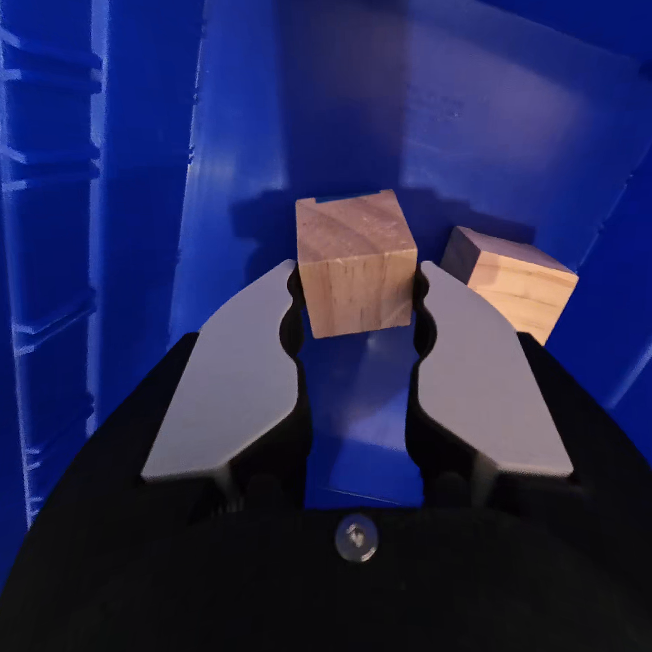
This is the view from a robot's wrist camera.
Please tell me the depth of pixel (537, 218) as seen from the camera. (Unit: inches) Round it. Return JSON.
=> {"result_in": 6}
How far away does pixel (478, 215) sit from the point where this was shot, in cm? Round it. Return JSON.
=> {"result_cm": 15}
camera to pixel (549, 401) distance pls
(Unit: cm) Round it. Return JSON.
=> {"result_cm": 7}
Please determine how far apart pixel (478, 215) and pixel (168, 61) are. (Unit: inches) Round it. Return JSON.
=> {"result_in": 5}
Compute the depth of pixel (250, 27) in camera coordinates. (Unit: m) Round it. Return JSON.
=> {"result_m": 0.12}
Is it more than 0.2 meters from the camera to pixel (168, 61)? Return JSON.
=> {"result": false}
